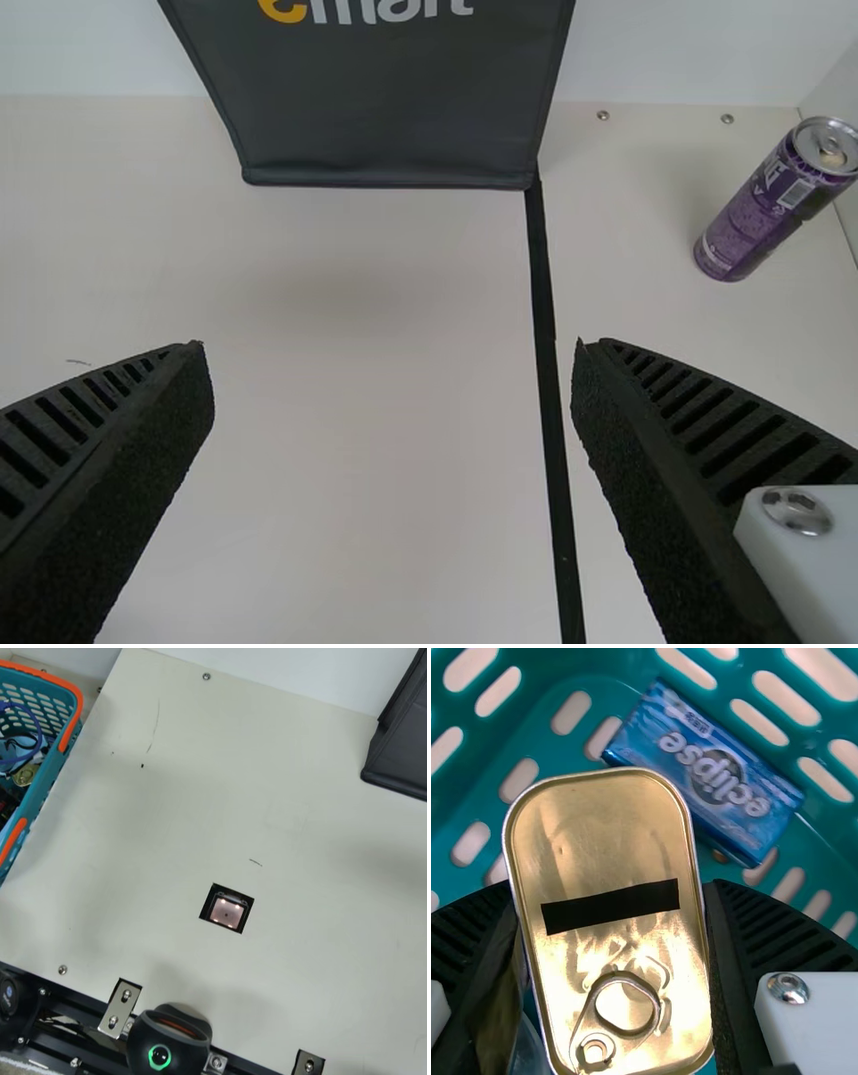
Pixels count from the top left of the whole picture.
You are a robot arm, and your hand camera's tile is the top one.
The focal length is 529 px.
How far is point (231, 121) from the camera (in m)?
0.46
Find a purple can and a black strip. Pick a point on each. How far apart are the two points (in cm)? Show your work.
Purple can: pixel (772, 207), depth ≈ 40.4 cm
Black strip: pixel (547, 336), depth ≈ 47.0 cm
Difference in the image plane ≈ 19.1 cm
Depth difference = 47.0 - 40.4 = 6.6 cm
Total distance = sqrt(difference in the image plane^2 + depth difference^2) = sqrt(19.1^2 + 6.6^2) = 20.2 cm
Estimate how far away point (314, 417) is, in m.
0.43
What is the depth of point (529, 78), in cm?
42.2
